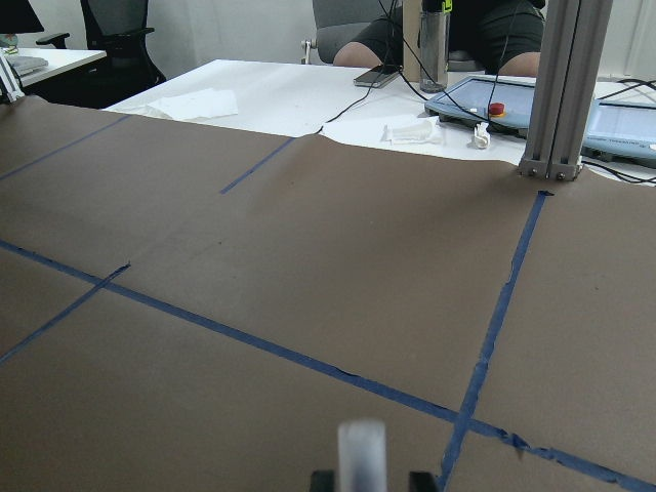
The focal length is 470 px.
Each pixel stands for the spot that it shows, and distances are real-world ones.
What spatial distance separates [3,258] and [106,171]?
0.229 metres

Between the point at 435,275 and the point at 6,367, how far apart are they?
0.419 m

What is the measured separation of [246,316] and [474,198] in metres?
0.318

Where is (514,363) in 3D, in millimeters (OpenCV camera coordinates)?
(150, 97, 386)

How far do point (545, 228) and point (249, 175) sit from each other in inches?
16.17

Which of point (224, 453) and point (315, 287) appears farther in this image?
point (315, 287)

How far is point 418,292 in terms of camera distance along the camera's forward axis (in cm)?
46.5

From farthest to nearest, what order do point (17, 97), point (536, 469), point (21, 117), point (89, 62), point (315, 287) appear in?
point (89, 62) → point (17, 97) → point (21, 117) → point (315, 287) → point (536, 469)

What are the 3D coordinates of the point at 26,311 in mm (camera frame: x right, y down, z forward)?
(-324, 71, 505)

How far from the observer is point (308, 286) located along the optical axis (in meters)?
0.491

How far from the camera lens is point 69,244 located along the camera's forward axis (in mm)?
603

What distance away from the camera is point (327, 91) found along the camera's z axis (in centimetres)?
128.2

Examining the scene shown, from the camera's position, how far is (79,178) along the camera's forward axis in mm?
759

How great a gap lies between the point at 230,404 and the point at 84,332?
0.187 m

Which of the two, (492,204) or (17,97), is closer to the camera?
(492,204)

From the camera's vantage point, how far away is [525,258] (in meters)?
0.489

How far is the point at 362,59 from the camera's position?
1454mm

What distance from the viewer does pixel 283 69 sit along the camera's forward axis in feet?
4.913

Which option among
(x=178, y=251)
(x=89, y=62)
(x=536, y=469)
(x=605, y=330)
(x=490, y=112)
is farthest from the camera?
(x=89, y=62)

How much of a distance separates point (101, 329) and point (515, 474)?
1.272 feet

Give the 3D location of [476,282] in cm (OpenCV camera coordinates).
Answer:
(14.5, 3.8, 46.8)

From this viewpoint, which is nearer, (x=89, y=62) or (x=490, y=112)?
(x=490, y=112)

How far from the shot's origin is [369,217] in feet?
1.907
